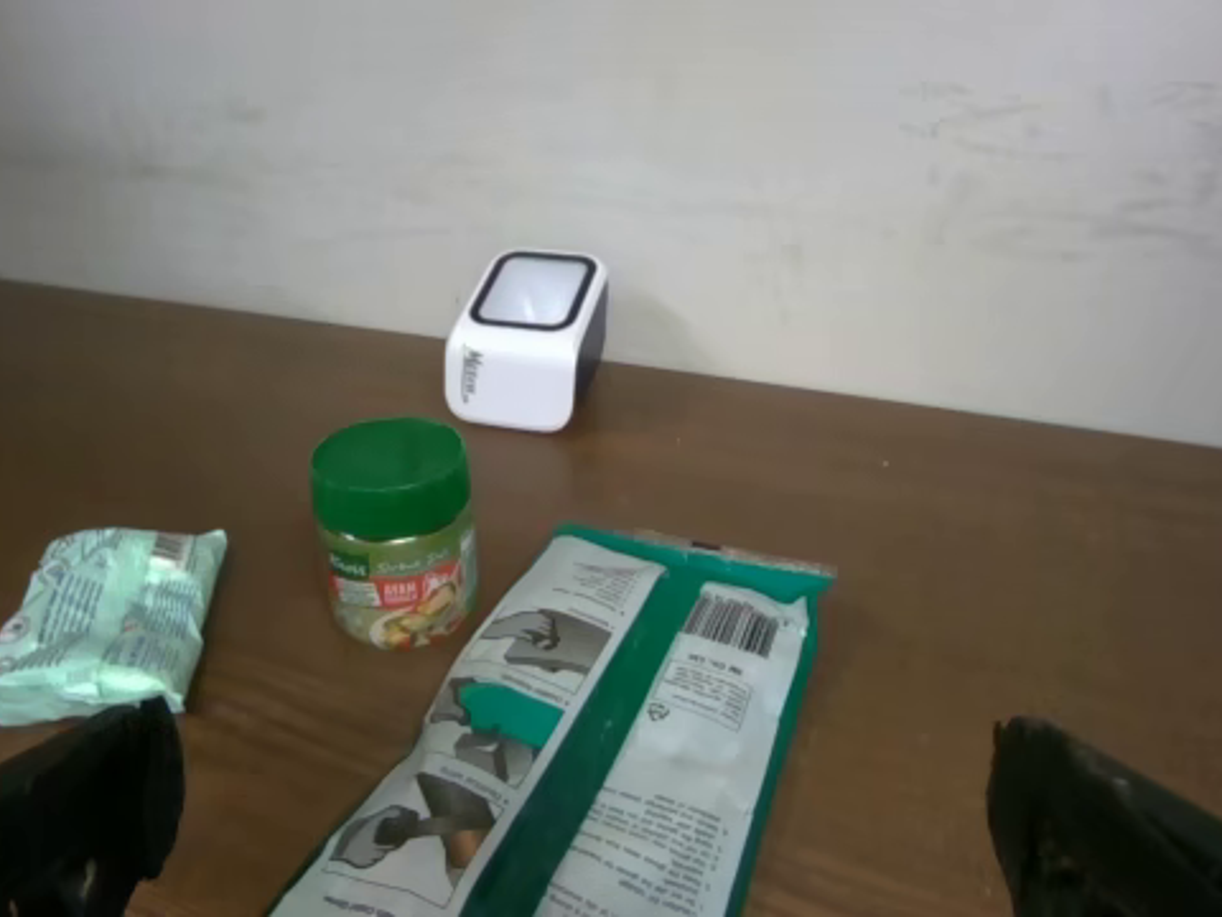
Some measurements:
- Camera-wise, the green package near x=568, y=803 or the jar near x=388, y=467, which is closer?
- The green package is nearer.
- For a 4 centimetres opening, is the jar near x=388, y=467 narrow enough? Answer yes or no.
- No
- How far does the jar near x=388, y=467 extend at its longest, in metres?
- Roughly 0.098 metres at its longest.
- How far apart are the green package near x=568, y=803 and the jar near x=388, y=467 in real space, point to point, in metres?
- ~0.148 metres
